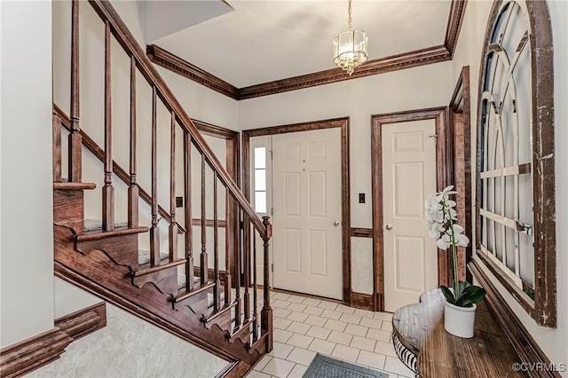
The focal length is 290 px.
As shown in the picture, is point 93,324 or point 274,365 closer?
point 93,324

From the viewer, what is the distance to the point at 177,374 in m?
1.67

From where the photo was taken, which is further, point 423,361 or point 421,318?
point 421,318

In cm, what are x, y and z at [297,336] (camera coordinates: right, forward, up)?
(12, 255, -129)

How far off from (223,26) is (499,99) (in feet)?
6.64

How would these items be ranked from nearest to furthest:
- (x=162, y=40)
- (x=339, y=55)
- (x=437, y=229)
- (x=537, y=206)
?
(x=537, y=206)
(x=437, y=229)
(x=339, y=55)
(x=162, y=40)

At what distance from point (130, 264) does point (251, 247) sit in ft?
8.26

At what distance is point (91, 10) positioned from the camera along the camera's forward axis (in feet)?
6.90

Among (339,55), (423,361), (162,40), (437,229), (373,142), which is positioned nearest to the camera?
(423,361)

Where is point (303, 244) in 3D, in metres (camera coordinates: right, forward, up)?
(0.23, 3.49, -0.66)

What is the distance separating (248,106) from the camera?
377cm

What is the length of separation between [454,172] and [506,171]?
185 cm

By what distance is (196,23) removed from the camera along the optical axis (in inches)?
90.5

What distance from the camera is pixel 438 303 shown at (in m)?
1.35

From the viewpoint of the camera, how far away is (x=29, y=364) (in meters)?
0.75

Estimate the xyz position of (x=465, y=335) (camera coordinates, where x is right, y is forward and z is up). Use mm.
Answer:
(639, 1028, -517)

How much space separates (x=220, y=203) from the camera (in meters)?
3.86

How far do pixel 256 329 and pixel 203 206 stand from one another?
115cm

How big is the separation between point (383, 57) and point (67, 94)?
269 cm

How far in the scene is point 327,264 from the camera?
333 cm

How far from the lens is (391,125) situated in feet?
9.78

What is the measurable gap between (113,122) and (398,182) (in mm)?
2607

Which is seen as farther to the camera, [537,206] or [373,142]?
[373,142]
